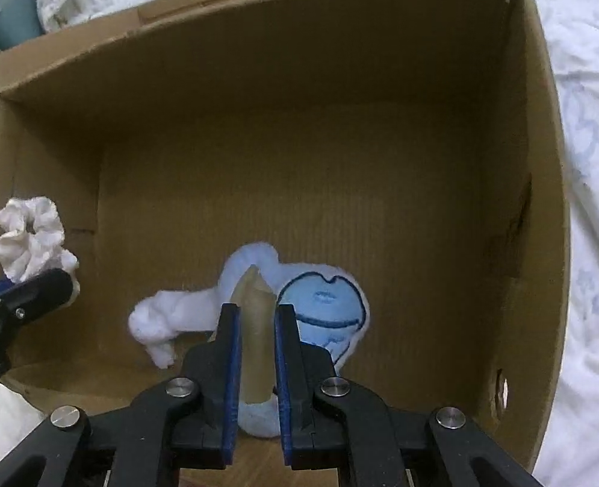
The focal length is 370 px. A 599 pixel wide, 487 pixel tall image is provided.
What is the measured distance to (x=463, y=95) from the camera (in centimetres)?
17.9

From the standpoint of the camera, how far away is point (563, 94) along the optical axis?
0.691 feet

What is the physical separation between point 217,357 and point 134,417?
3.0 centimetres

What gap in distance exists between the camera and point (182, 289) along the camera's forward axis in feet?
0.761

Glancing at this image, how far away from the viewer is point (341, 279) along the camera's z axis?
167 millimetres

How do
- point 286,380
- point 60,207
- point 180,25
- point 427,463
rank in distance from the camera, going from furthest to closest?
point 60,207
point 180,25
point 286,380
point 427,463

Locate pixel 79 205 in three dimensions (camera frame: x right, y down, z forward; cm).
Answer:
(-16.3, -2.7, 24.0)

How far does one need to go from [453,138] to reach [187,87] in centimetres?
14.9

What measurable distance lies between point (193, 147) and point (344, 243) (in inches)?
4.63

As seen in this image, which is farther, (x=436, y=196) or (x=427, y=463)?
(x=436, y=196)

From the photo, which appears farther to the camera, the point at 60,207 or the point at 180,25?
the point at 60,207

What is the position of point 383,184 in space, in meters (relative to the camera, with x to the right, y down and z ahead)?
(0.047, -0.032, 0.200)

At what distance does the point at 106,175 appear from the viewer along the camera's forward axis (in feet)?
0.839

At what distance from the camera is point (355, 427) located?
66mm

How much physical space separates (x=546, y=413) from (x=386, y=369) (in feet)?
0.366

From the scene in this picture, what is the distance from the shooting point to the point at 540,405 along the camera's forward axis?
0.294ft

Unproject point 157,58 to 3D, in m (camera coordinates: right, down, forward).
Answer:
(-0.064, -0.086, 0.147)

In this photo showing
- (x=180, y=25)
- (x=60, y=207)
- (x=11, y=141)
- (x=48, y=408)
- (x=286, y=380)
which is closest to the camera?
(x=286, y=380)

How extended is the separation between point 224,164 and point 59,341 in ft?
0.573

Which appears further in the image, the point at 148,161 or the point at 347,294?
the point at 148,161

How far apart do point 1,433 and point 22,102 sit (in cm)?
31.2

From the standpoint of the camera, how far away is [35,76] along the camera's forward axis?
0.148 m

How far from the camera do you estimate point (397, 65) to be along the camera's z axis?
15.6 centimetres
